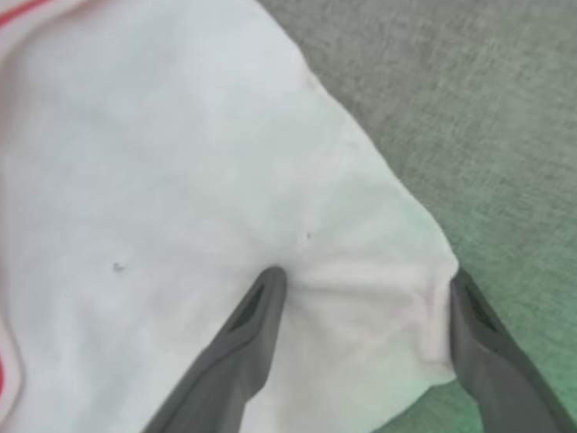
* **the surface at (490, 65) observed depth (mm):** 75
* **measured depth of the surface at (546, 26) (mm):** 69
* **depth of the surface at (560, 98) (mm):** 71
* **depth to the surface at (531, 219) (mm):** 77
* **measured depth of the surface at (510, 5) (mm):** 71
